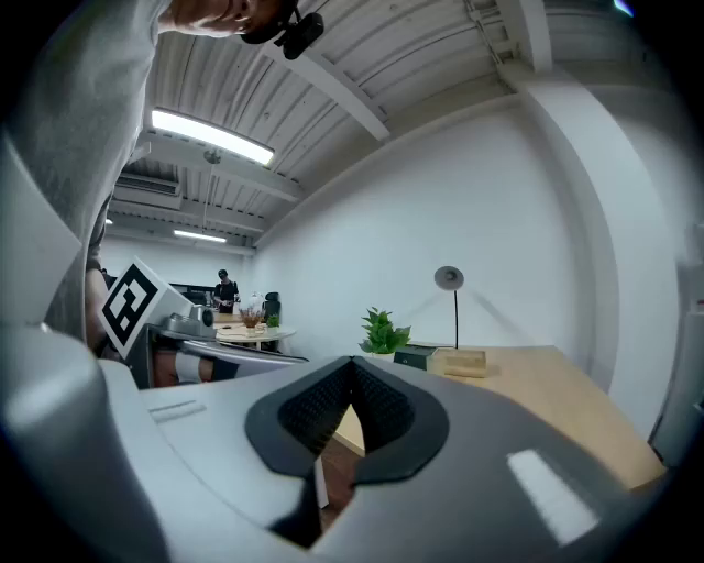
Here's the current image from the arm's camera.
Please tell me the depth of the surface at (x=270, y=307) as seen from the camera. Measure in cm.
285.9cm
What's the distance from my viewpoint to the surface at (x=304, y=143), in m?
1.669m
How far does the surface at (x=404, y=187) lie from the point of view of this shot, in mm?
1324mm
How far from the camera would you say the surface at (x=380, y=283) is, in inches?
57.0in
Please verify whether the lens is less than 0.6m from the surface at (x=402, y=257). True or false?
False
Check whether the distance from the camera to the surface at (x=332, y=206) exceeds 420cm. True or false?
False
